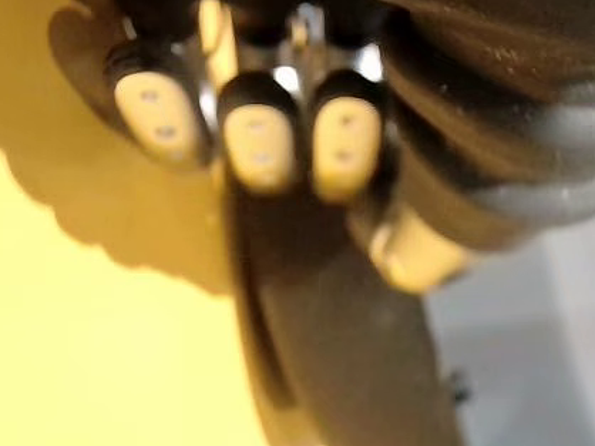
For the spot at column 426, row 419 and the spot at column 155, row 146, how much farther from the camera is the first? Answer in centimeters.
4.5
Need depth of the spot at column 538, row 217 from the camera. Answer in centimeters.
6.7
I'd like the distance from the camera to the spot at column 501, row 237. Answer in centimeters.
7.3
